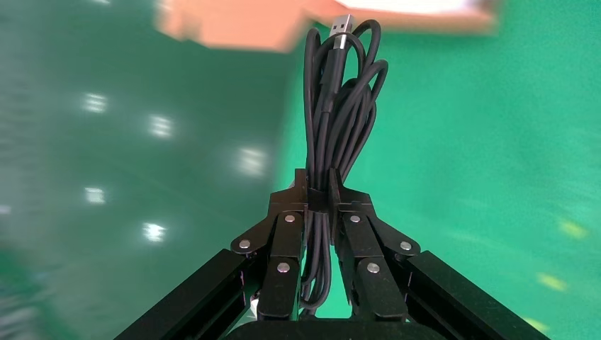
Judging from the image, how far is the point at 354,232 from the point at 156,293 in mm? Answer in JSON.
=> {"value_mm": 645}
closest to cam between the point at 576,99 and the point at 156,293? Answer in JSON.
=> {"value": "point at 576,99"}
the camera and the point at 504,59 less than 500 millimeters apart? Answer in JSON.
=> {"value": true}
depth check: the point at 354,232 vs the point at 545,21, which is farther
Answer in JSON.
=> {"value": "point at 545,21"}
